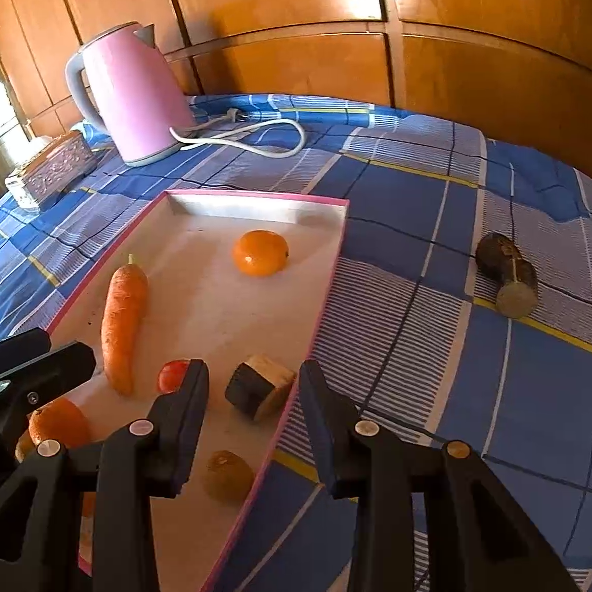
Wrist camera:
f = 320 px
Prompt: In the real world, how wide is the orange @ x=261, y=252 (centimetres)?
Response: 4.1 centimetres

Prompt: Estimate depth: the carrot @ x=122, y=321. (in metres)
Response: 0.203 metres

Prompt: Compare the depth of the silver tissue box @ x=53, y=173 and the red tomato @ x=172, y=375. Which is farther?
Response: the silver tissue box

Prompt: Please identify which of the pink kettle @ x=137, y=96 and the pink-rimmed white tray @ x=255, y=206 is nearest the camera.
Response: the pink-rimmed white tray

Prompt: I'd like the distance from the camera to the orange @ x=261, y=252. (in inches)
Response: 8.6 inches

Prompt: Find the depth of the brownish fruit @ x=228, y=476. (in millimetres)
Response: 126 millimetres

